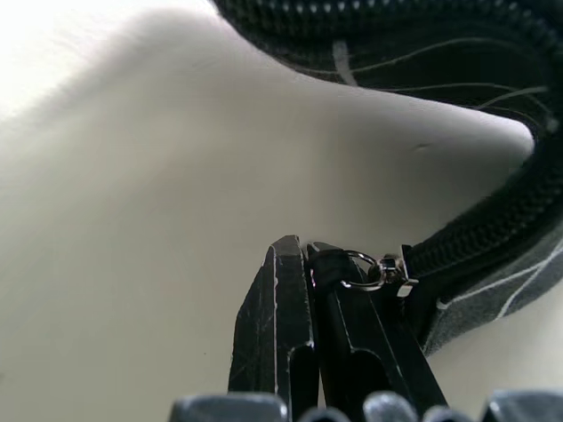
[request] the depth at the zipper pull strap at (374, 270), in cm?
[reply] 7.3 centimeters from the camera.
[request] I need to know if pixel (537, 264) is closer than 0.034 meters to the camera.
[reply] no
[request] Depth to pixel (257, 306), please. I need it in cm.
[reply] About 6.7 centimeters from the camera.
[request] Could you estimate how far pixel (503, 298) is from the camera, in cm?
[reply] I'd estimate 7.6 centimeters.
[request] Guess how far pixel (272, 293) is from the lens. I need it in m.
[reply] Around 0.067 meters.
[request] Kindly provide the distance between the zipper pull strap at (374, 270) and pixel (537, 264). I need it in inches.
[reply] That's roughly 1.2 inches.
